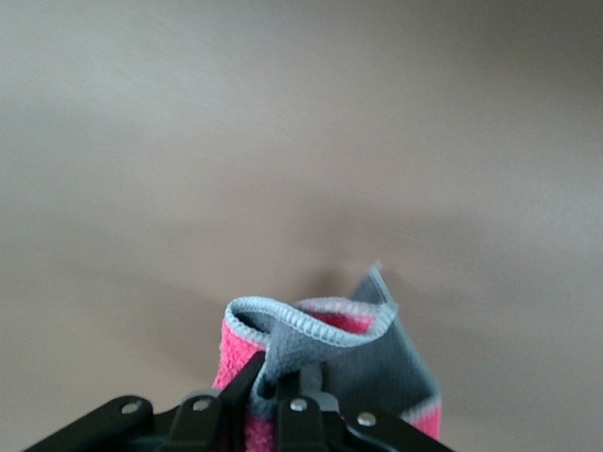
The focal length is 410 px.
[request] How much is the distance from the surface at (410,173) to the surface at (341,395), in cm? No need to be exact.
[reply] Approximately 17 cm.
[request] need distance the surface at (45,353) to the surface at (319,300)
Report lengths in cm. No need to be exact.
[reply] Close to 26 cm.
[request] Is the surface at (319,300) nearer the camera than the surface at (12,175) is? Reply YES or NO.
[reply] YES.
[request] In terms of depth, which comes first from the camera: the surface at (410,173) or the surface at (341,395)?
[reply] The surface at (341,395), I think.
[request] How far away from the viewer does the surface at (191,154) sit, in cm? No need to be exact.
[reply] It's about 29 cm away.
[request] Distance of the surface at (520,340) relative to the surface at (191,154), in cm? No need to be exact.
[reply] Just about 27 cm.
